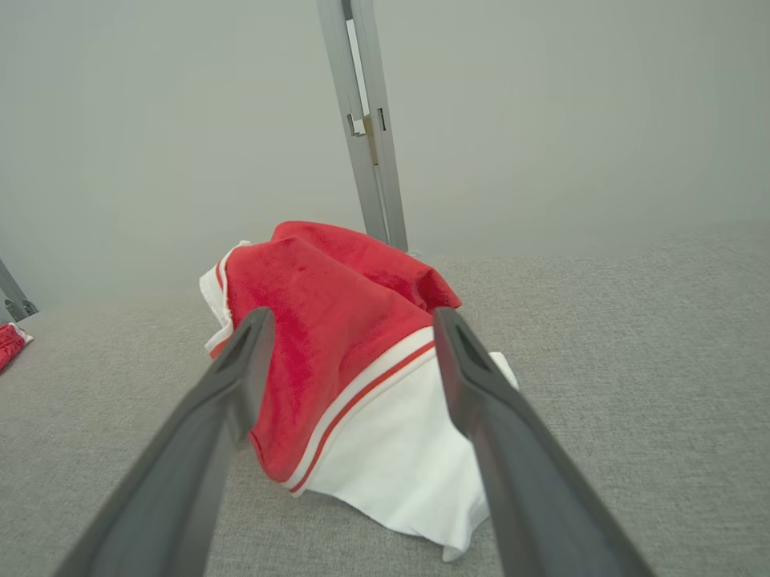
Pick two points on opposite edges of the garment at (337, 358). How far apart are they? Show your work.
True size ≈ 17.5 cm
Edges: (319, 223), (358, 509)
Size in the image = √((358 - 319)² + (509 - 223)²) = 289 px
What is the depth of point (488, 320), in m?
0.310
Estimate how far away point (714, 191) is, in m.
0.598
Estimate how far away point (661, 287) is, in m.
0.306
